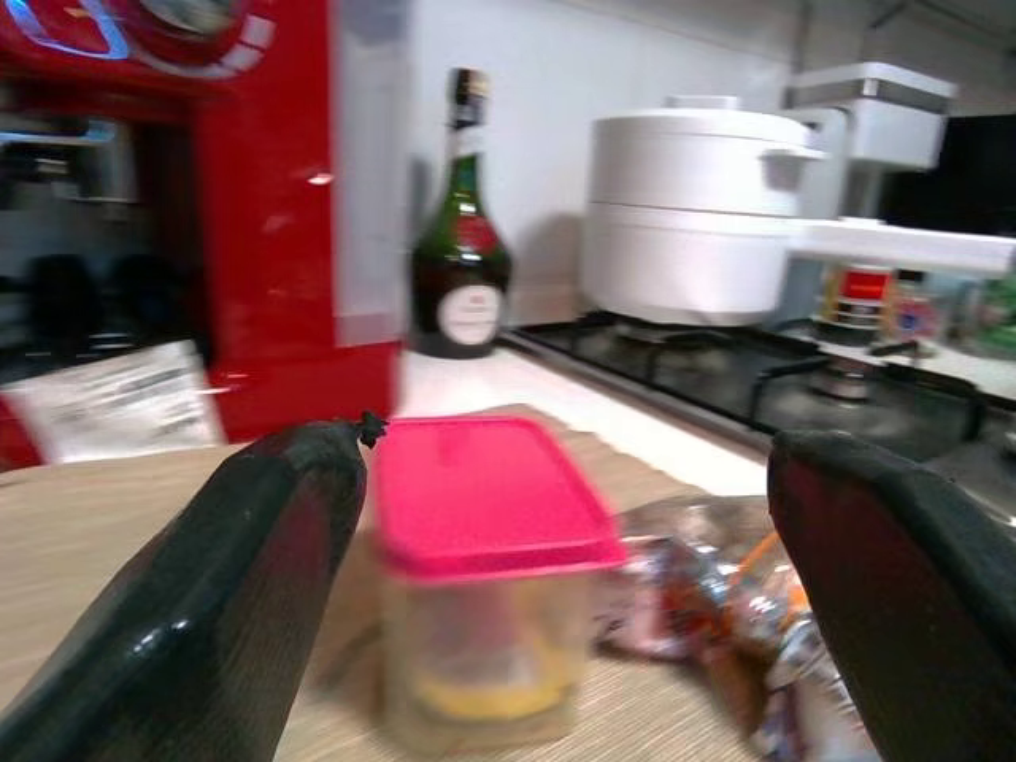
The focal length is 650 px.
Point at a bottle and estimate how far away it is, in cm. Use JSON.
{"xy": [461, 265], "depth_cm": 53.2}
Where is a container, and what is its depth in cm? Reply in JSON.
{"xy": [496, 535], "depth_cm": 16.1}
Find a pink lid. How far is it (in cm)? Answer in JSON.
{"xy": [481, 496], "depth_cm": 18.0}
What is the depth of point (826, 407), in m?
0.455
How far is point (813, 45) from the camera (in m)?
0.897
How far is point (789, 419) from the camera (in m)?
0.421
